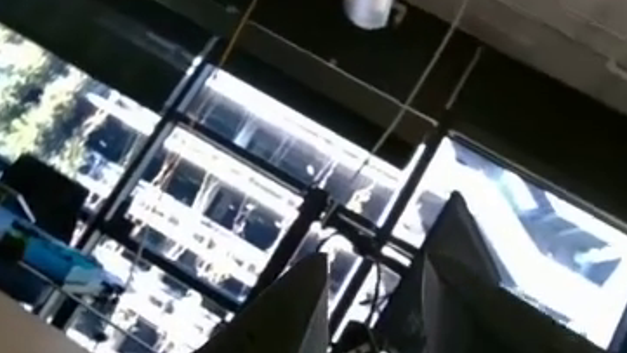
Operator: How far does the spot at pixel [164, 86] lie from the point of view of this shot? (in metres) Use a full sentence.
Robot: From the viewpoint of this photo, the spot at pixel [164, 86] is 3.48 metres away.
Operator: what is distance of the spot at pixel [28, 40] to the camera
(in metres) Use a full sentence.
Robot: From the viewpoint of this photo, the spot at pixel [28, 40] is 3.47 metres away.
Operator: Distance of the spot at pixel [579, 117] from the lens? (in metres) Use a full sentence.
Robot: The distance between the lens and the spot at pixel [579, 117] is 3.19 metres.
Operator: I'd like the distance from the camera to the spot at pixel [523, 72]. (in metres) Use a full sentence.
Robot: The camera is separated from the spot at pixel [523, 72] by 3.22 metres.
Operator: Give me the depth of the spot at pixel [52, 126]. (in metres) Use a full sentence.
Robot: The camera sees the spot at pixel [52, 126] at a depth of 3.41 metres.
